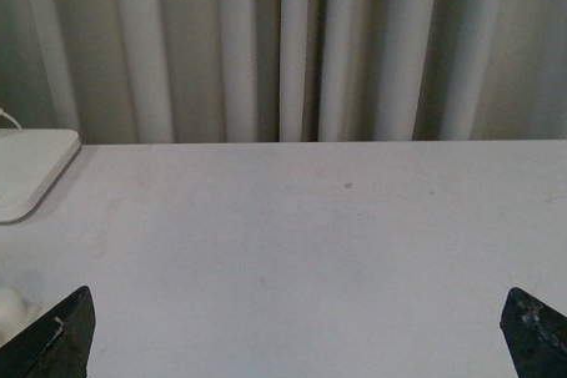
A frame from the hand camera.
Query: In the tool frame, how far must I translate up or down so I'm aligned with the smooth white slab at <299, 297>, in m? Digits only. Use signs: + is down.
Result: +0.166
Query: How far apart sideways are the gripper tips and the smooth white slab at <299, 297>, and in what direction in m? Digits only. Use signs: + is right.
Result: +0.027
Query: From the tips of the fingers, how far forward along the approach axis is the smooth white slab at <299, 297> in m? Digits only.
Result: 0.182
